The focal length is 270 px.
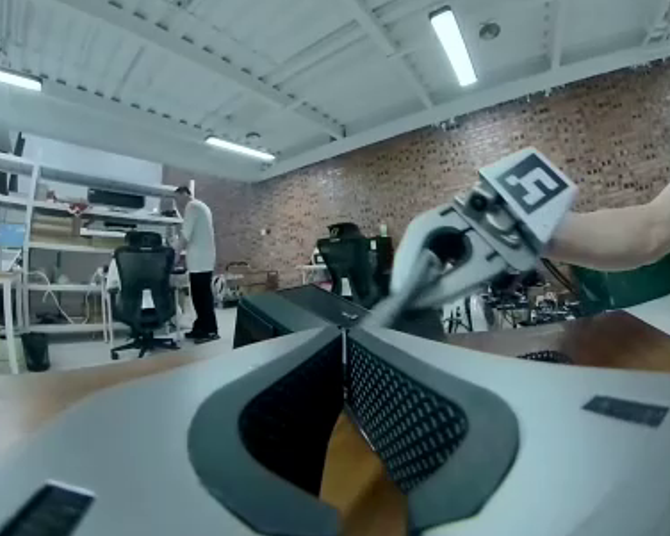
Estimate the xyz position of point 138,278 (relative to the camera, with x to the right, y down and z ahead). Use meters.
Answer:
(-1.590, 0.161, 1.981)

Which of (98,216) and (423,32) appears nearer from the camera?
(423,32)

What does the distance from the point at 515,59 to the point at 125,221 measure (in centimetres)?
508.7

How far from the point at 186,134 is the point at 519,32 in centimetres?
445.3

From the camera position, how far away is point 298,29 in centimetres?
176.6

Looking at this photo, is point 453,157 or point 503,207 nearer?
point 503,207

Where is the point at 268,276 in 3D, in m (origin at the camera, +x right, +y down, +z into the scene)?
(-1.164, 0.176, 4.746)

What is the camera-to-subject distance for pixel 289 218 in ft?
15.171

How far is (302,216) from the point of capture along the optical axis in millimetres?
4491

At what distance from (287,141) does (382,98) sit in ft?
6.027

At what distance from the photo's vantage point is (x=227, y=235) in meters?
5.412

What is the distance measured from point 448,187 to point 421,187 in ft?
1.215

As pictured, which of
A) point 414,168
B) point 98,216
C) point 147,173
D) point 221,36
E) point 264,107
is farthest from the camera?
point 147,173

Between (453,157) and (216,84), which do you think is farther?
(453,157)

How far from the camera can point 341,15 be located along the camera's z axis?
161.6 cm

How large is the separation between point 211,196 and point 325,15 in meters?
4.533

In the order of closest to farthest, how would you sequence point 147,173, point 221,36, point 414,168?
1. point 221,36
2. point 414,168
3. point 147,173

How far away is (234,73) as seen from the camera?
218.7cm

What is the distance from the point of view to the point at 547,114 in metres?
2.451

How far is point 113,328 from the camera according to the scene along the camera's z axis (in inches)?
91.58

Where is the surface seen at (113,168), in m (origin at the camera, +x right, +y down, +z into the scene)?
(-3.639, -1.385, 3.479)

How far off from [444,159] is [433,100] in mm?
885

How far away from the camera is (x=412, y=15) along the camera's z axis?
163.7 centimetres
